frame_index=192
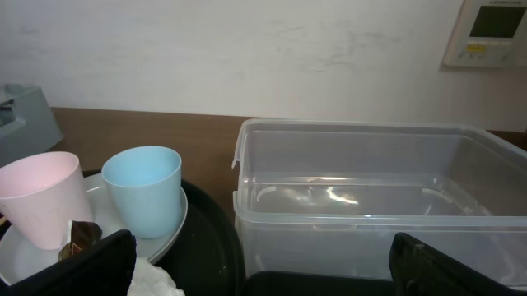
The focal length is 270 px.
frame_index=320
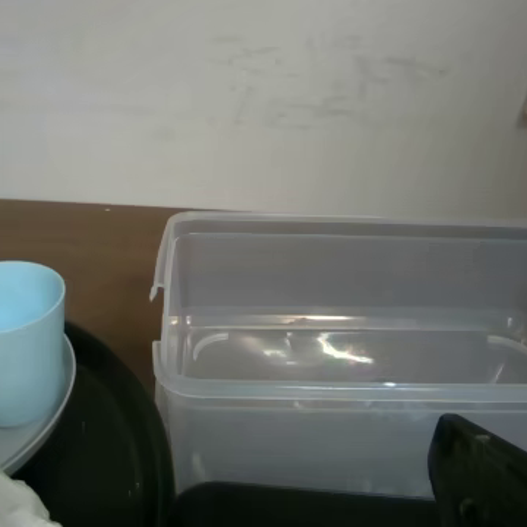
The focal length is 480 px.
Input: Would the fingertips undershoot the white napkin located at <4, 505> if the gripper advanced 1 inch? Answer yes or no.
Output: yes
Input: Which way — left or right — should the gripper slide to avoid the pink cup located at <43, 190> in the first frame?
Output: right
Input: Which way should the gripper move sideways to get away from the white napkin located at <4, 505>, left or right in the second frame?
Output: right
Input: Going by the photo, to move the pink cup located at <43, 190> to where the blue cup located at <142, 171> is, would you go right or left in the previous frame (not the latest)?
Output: right
